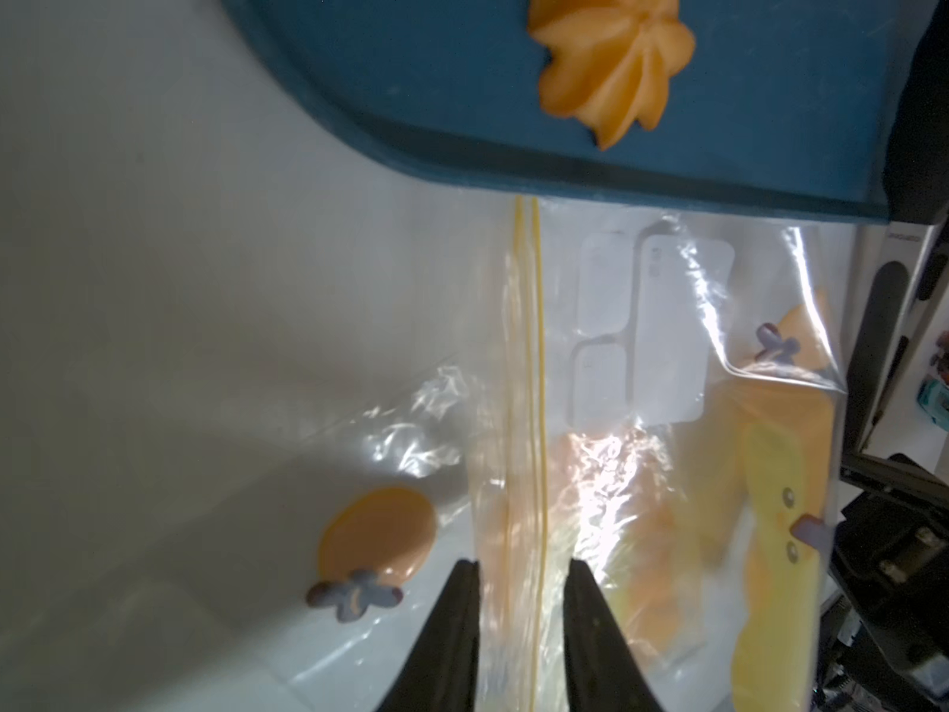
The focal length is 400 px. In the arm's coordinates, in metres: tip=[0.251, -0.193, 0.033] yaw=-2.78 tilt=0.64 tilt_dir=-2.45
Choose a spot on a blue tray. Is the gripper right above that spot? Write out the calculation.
Blue tray: at (412, 75)
Spot straight below the gripper: (479, 526)
Error right in the picture ≈ -0.013 m
Error up in the picture ≈ 0.100 m
Picture right, in the arm's axes = (cos(yaw), sin(yaw)) = (cos(-2.78), sin(-2.78)) = (-0.935, -0.354)
Picture up, in the arm's axes = (-sin(yaw), cos(yaw)) = (0.354, -0.935)
Move = error right × picture right + error up × picture up = -0.013 × (-0.935, -0.354) + 0.100 × (0.354, -0.935) = (0.048, -0.089) m
New position = tip + move = (0.251, -0.193) + (0.048, -0.089) = (0.299, -0.282) m
Distance to move = √(0.048² + (-0.089)²) = 0.101 m
Lined up (within 0.02 m)? 0.101 ≥ 0.02, so no
